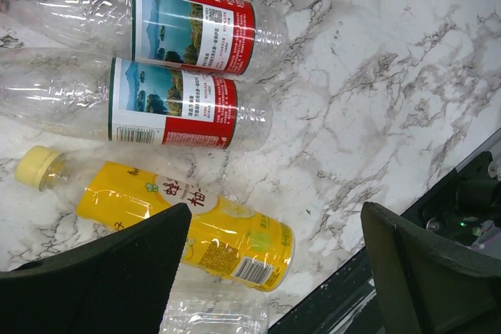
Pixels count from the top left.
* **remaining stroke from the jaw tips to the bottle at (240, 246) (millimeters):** 31
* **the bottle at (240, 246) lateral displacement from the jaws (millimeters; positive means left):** 33
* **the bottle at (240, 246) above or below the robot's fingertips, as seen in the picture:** below
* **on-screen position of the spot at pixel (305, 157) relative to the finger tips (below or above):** above
